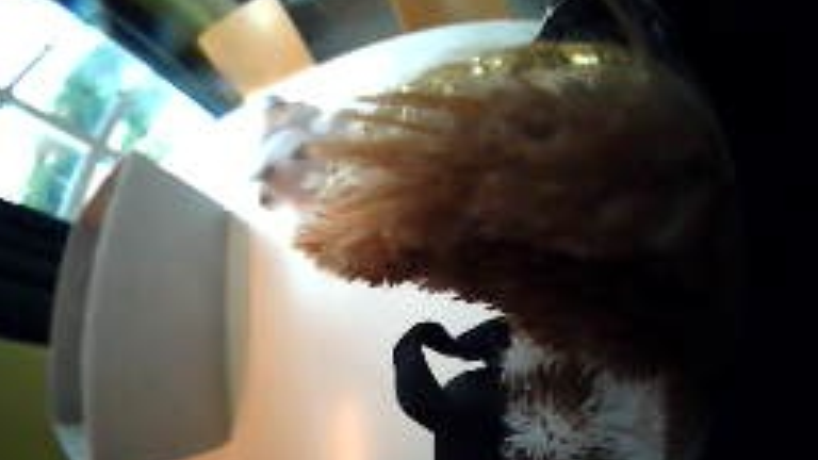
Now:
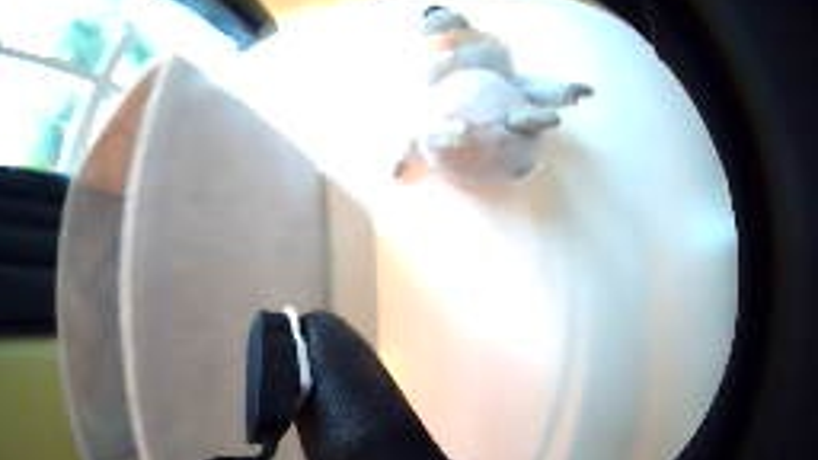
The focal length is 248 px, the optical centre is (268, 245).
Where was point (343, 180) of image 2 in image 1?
[240, 206]
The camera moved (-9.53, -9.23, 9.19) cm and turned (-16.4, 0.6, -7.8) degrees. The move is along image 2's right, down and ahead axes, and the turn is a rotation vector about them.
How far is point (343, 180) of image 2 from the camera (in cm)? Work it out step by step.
Same point in image 1: (240, 206)
Lens distortion: small
With the camera's turn undone = (240, 206) rotated by (16.4, -0.6, 7.8) degrees = (246, 124)
Disparity in x = 246 - 343 = -97 px
Pixels from centre = 246 - 268 = -22 px
Depth = (focal length · move right - pixels from centre · move ahead) / disparity = (248 · (-9.53) - (-22) · 9.19) / (-97) = (-2363.44 - (-202.18)) / (-97) = -2161.26 / (-97) = 22.3 cm
